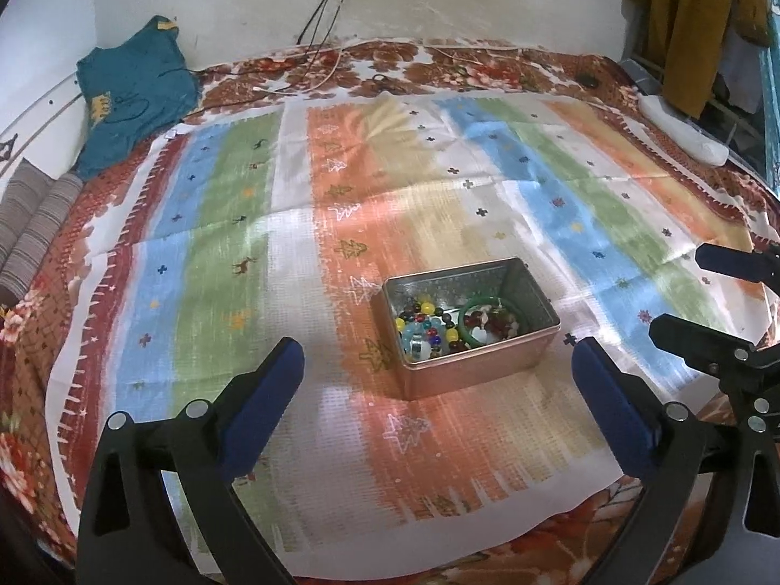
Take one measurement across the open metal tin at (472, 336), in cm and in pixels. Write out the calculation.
Real size ≈ 11.2 cm
Edge pixels: (453, 267), (485, 381)
Size in pixels = √((485 − 453)² + (381 − 267)²) = 118 px
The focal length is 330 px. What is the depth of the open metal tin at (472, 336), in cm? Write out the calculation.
Distance from the camera = focal length × real size ÷ size in pixels = 330 × 11.2 ÷ 118 = 31.3 cm
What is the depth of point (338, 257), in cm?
38.7
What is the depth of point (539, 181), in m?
0.55
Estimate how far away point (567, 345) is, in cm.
31.6
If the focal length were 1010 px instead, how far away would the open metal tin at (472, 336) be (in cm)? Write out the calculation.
Distance from the camera = focal length × real size ÷ size in pixels = 1010 × 11.2 ÷ 118 = 95.9 cm
